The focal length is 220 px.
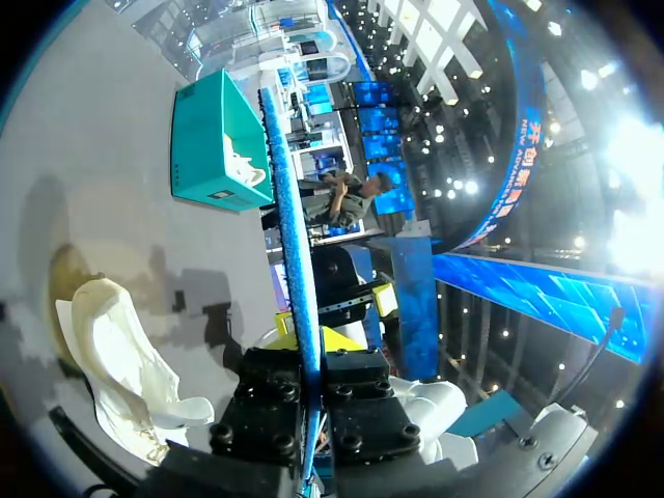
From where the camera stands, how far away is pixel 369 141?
592.8cm

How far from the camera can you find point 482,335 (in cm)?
413.9

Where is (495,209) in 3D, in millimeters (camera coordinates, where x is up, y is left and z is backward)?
(741, -3194, -3167)

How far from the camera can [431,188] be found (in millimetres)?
5478

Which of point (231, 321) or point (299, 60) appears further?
point (299, 60)

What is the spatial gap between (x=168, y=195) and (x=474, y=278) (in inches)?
191.97

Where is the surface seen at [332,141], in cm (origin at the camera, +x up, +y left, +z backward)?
(310.0, -21.1, -584.9)

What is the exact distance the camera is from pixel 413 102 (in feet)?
16.45

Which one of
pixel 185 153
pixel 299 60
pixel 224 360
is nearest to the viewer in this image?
pixel 185 153

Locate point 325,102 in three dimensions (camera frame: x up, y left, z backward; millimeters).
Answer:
(4444, 0, -5614)

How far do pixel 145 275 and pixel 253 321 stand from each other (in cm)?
45.8

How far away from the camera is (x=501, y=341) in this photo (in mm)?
3541

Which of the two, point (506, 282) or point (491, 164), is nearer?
point (506, 282)

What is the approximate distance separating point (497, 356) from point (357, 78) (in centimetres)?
870.2

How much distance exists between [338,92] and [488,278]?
6439 mm

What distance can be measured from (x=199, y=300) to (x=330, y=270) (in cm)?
31.6

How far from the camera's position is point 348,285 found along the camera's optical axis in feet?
0.97

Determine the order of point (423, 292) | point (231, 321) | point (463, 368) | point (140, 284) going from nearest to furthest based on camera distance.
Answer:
point (140, 284) < point (231, 321) < point (423, 292) < point (463, 368)

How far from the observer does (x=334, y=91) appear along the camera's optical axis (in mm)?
5543

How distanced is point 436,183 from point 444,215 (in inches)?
35.84

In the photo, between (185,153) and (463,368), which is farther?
(463,368)

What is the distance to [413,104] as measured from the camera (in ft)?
16.57

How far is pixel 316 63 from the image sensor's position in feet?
13.29
